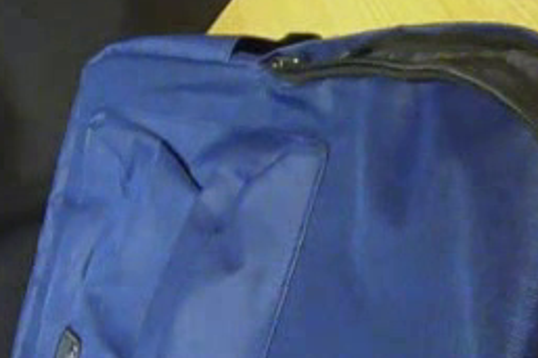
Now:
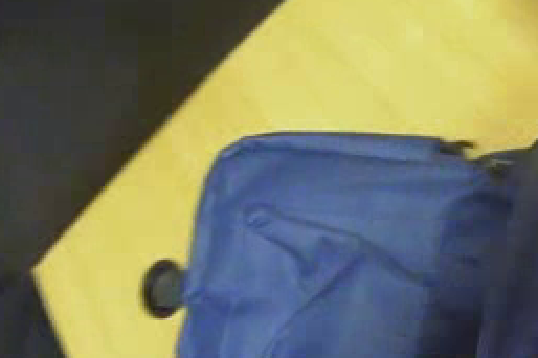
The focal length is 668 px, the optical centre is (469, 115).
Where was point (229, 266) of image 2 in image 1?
[80, 167]
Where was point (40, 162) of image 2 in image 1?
[50, 86]
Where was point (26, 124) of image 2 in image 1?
[24, 49]
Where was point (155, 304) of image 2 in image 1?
hidden
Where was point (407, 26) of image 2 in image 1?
out of view
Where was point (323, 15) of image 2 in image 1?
out of view
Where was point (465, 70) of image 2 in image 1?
out of view
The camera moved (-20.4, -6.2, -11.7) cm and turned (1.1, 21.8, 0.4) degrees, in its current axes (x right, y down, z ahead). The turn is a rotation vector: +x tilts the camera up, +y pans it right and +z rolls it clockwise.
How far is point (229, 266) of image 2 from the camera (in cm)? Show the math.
In image 1: (80, 167)
Lens distortion: too large to triangulate
Depth ≈ 36.6 cm
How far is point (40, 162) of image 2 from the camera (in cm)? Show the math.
In image 1: (50, 86)
Lens distortion: too large to triangulate
Depth ≈ 46.4 cm
